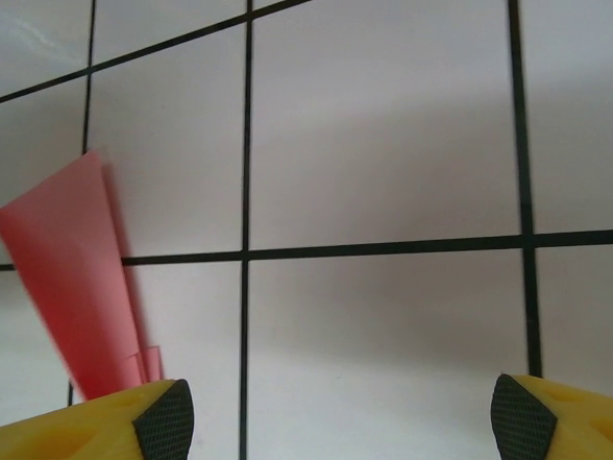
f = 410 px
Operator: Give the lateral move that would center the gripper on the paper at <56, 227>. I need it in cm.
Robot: Left 14.1 cm
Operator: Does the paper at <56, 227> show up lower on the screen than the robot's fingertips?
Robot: No
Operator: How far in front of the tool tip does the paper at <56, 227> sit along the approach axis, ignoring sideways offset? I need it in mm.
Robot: 118 mm
